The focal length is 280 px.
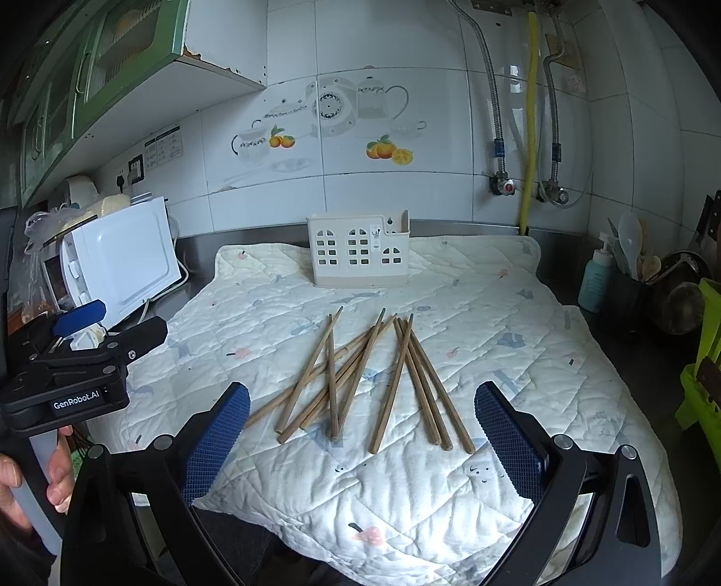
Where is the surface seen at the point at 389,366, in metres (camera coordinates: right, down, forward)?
(0.036, 0.073, 0.336)

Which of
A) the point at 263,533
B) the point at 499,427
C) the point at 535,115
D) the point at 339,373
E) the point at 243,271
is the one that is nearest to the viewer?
the point at 499,427

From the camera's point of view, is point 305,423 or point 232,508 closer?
point 232,508

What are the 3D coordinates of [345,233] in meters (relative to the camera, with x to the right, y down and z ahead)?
(-0.026, -0.136, 0.501)

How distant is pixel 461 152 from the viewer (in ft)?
1.64

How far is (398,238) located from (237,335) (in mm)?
332

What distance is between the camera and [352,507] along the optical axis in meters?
0.18

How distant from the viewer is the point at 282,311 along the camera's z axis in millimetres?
473

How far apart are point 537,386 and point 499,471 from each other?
5.09 inches

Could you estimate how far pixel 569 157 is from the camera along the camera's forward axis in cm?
43.3

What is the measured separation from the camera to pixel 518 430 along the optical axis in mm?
72

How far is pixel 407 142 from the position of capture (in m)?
0.51

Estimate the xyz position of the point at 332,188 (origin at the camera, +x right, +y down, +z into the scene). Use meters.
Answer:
(-0.060, -0.265, 0.582)

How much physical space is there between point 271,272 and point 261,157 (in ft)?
0.93

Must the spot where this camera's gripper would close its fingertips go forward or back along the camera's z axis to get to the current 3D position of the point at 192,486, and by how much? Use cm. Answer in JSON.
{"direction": "back", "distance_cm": 7.2}

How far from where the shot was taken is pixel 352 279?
1.782 ft

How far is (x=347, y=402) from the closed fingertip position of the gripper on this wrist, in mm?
168

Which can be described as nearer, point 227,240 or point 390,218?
point 390,218

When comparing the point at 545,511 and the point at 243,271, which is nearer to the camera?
the point at 545,511

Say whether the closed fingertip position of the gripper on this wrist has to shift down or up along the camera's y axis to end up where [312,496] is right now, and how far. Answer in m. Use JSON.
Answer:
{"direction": "down", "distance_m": 0.122}

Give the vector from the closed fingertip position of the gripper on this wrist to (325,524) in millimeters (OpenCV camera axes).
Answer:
(-29, 140, 44)

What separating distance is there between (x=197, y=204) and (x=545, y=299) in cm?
87.6

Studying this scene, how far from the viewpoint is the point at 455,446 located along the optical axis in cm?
22.3

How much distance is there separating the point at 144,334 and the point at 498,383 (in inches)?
13.27

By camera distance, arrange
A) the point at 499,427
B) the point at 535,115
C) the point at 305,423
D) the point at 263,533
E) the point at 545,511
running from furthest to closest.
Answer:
the point at 535,115
the point at 305,423
the point at 263,533
the point at 499,427
the point at 545,511

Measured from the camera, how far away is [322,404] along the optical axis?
0.28 metres

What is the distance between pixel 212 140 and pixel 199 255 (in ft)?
1.09
